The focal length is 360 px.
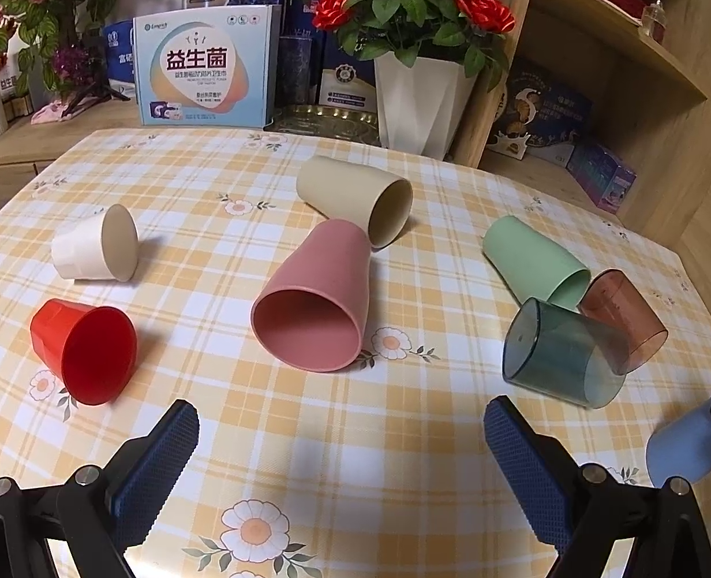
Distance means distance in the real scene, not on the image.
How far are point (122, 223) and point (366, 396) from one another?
24.1 cm

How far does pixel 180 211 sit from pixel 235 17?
380mm

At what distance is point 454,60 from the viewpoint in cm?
40.5

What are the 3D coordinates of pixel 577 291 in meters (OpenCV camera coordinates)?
(0.219, 0.001, 0.302)

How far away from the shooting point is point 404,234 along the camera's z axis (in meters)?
0.370

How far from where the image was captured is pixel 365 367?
0.814 feet

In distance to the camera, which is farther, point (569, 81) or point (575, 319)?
point (569, 81)

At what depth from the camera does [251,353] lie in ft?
0.786

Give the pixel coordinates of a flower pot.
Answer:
[423, 100]

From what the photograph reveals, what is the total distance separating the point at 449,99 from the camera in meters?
0.462

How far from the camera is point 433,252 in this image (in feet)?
1.169

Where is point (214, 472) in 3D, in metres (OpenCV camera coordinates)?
(-0.082, 0.107, 0.176)

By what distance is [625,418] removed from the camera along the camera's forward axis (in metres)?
0.245

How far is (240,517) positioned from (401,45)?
519mm

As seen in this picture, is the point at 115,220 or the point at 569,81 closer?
the point at 115,220

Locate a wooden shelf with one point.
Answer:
(631,59)

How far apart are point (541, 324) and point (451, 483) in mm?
123

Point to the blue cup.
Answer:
(688, 443)

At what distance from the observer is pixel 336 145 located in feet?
1.667

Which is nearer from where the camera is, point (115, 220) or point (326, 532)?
point (326, 532)
